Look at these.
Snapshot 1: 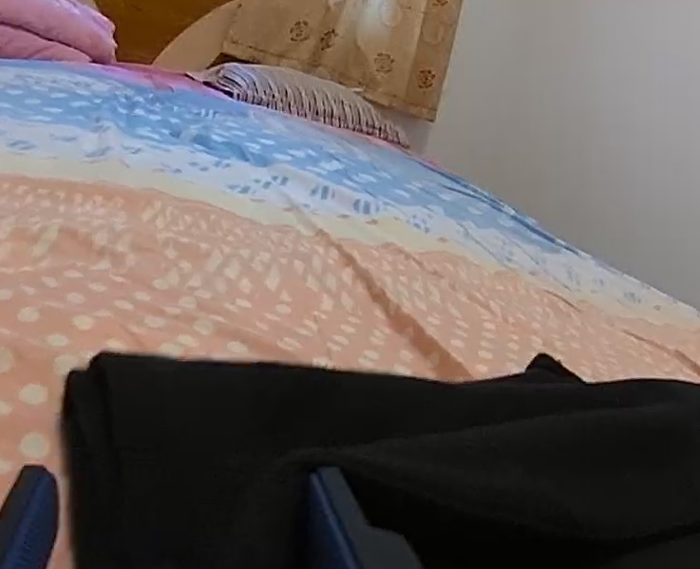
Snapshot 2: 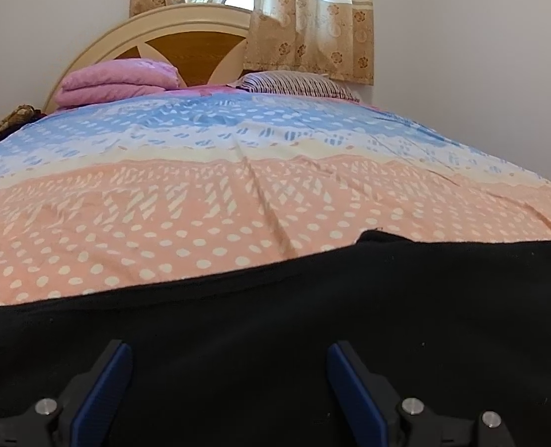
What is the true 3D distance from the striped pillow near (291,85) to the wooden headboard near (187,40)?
~0.65 m
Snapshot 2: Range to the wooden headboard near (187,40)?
~1.45 m
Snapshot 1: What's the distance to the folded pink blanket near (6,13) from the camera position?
~1.11 m
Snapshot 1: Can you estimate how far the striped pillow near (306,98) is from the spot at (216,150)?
~0.99 m
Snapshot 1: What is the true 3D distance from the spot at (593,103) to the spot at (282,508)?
~2.28 m
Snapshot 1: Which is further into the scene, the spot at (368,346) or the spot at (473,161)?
The spot at (473,161)
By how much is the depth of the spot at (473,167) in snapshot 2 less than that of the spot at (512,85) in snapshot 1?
1.78 m
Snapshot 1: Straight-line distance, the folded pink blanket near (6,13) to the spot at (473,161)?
~1.83 m
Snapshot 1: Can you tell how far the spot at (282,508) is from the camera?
~0.12 m
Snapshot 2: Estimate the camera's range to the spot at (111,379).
~0.07 m
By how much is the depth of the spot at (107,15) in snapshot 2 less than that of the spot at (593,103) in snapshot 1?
0.76 m
